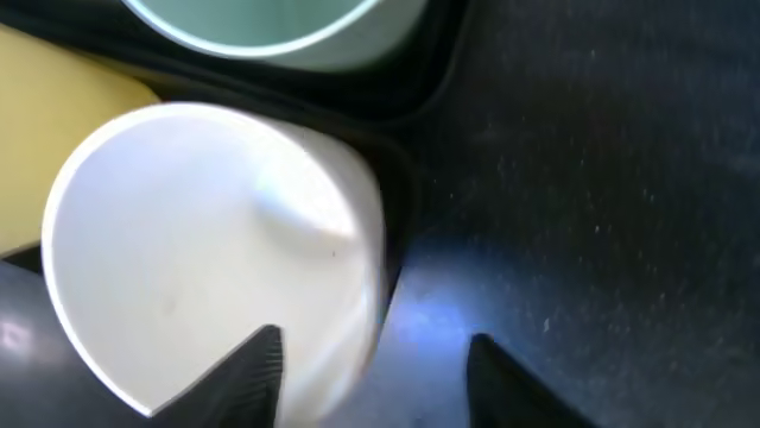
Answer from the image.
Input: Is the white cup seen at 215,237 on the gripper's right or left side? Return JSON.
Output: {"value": "left"}
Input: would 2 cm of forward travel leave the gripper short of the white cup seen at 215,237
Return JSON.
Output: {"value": true}
